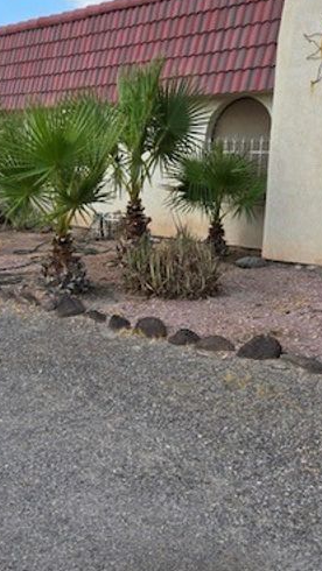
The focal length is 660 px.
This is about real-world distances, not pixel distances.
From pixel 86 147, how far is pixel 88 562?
5258 millimetres

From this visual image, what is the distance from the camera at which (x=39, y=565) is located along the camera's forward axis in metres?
2.79

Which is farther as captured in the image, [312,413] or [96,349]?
[96,349]

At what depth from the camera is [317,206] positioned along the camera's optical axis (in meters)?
9.57

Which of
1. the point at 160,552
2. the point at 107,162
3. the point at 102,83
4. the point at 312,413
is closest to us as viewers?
the point at 160,552

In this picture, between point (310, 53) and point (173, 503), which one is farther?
point (310, 53)

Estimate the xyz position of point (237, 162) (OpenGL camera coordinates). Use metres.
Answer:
(1.06, 1.72, -9.33)

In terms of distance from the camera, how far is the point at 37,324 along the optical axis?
6811mm

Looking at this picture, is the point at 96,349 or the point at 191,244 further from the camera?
the point at 191,244

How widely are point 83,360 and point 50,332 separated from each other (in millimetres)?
961

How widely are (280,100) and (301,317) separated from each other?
402cm

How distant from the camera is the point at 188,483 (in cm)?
359

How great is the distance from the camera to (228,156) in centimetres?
936

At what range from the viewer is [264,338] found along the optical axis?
5.88m

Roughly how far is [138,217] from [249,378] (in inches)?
169

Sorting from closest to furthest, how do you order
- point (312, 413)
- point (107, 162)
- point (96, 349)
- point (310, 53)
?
point (312, 413), point (96, 349), point (107, 162), point (310, 53)

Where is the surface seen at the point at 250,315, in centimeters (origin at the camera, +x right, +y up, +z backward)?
(96, -32, -724)

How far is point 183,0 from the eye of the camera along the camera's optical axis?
12185 millimetres

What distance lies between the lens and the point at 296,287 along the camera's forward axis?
8695mm

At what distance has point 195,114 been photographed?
30.5 ft

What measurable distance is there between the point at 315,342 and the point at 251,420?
2.05 m

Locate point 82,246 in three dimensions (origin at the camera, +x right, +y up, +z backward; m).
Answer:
(-1.47, 0.73, -12.23)

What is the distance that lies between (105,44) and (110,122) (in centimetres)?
645
